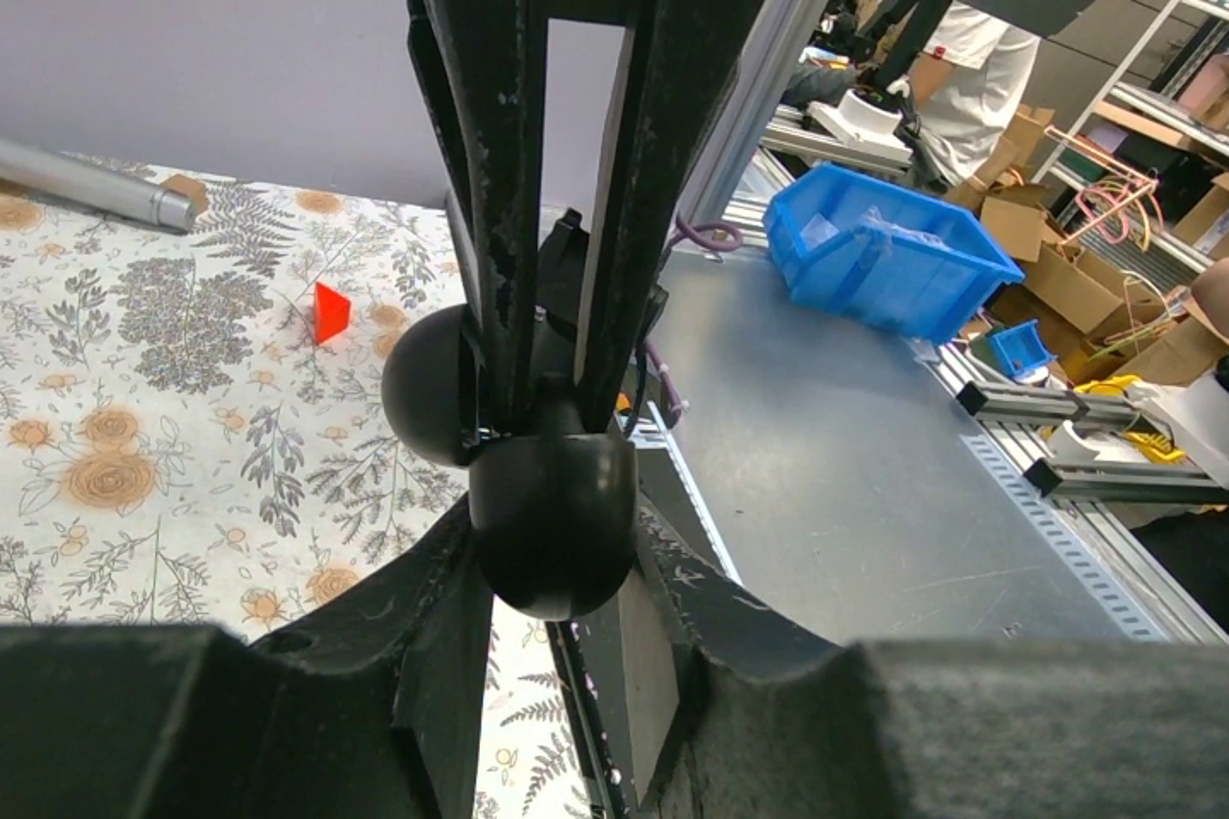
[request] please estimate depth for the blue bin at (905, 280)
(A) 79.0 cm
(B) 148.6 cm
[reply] A
